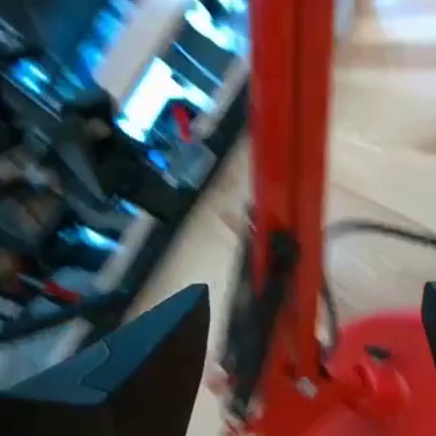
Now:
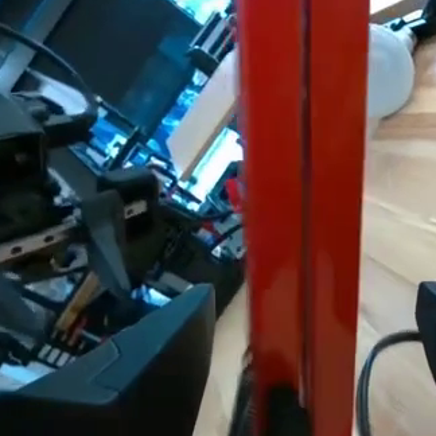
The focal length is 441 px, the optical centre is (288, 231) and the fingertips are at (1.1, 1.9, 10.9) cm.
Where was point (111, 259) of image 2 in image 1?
[85, 178]
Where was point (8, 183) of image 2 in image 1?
out of view
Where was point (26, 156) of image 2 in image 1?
out of view
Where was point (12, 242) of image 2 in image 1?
out of view
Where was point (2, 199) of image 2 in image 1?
out of view
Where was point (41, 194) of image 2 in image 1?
[3, 121]
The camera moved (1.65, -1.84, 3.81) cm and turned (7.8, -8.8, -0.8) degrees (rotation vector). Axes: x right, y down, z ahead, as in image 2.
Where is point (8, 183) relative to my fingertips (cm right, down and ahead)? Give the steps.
In image 1: out of view, so can't triangulate
Estimated depth ≈ 27.3 cm
Right of the camera ≈ -17.5 cm
Down from the camera ≈ -3.0 cm
Offset = (right, down, depth) - fingertips = (-17.5, -3.0, 27.3) - (1.1, 1.9, 10.9) = (-18.6, -4.9, 16.4) cm
Between the fingers? no
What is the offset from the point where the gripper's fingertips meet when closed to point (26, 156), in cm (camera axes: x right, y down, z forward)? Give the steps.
In image 1: out of view, so can't triangulate
Estimated depth ≈ 26.8 cm
Right of the camera ≈ -16.1 cm
Down from the camera ≈ -4.6 cm
Offset = (right, down, depth) - fingertips = (-16.1, -4.6, 26.8) - (1.1, 1.9, 10.9) = (-17.2, -6.5, 15.9) cm
Between the fingers? no
